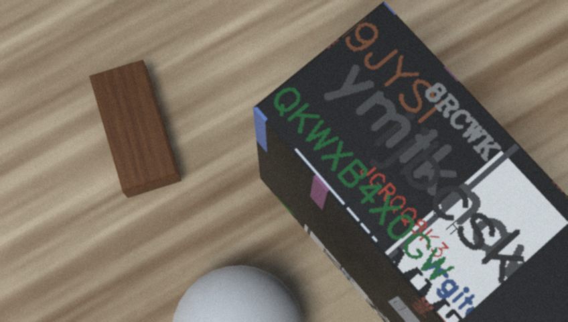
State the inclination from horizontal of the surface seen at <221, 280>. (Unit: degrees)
About 50°
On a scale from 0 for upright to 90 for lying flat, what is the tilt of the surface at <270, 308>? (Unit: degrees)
About 53°
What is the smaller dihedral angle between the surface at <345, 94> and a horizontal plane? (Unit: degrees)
About 0°
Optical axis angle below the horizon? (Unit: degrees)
About 77°
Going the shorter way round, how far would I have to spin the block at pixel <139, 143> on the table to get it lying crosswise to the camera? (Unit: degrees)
About 72°
